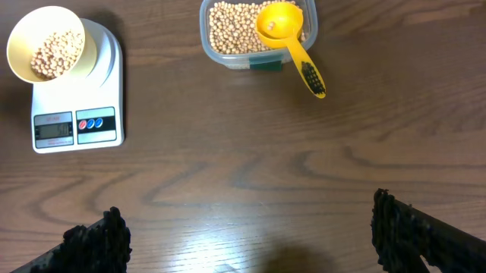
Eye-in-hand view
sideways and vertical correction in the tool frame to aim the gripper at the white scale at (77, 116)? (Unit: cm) 26.6 cm left, 6.5 cm down
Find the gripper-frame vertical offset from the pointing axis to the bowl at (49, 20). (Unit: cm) 7.7 cm up
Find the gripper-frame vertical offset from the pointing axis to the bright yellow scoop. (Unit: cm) 7.8 cm up
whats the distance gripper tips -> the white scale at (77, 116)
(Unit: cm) 40.4 cm
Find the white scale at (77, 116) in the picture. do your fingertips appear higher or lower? lower
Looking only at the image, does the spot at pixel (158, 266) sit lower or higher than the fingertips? lower
